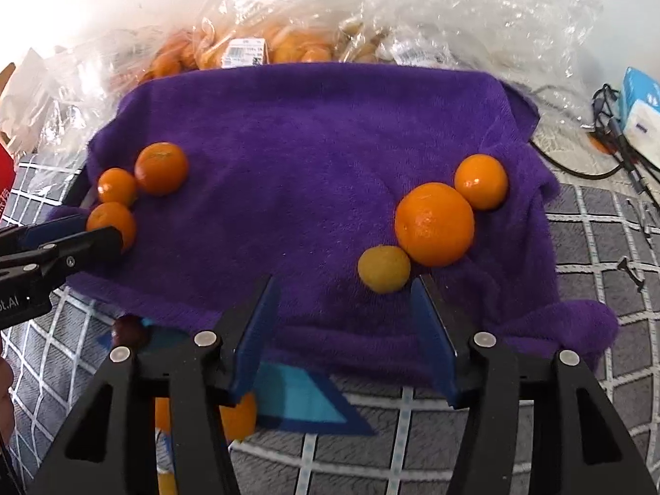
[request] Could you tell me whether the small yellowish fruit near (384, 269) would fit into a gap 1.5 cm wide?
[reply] No
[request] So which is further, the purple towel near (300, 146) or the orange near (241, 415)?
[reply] The purple towel is further away.
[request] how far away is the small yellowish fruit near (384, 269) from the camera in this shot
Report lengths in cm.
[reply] Looks like 13.9 cm.
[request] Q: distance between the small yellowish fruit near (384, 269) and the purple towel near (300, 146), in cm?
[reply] About 11.7 cm.
